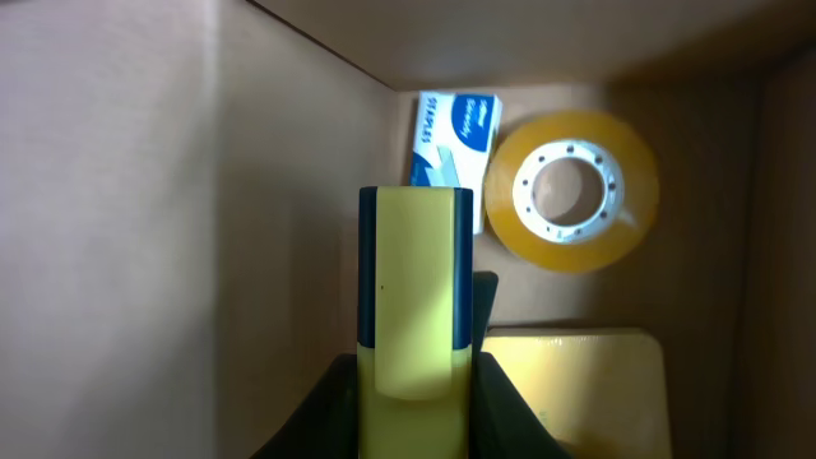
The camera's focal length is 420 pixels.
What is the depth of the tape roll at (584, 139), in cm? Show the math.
True size ≈ 5.8 cm
Edges: (485, 191), (658, 191)
Size in pixels = 658 − 485 = 173 px
Depth = focal length × true size ÷ size in pixels = 420 × 5.8 ÷ 173 = 14.1 cm
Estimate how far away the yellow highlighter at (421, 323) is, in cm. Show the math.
True size ≈ 2.1 cm
Edges: (359, 322), (471, 324)
Size in pixels = √((471 − 359)² + (324 − 322)²) = 112 px
Depth = focal length × true size ÷ size in pixels = 420 × 2.1 ÷ 112 = 7.9 cm
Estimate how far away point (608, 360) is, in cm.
14.5
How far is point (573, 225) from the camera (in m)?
0.151
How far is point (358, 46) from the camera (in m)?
0.126
